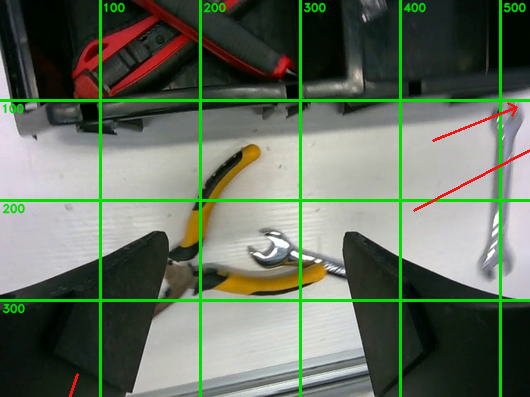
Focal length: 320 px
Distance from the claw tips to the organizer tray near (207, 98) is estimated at 67 millimeters.
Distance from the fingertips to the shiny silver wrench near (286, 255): 99 millimeters.
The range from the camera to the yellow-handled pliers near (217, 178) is 221 millimeters.
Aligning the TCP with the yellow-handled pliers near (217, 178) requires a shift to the left.
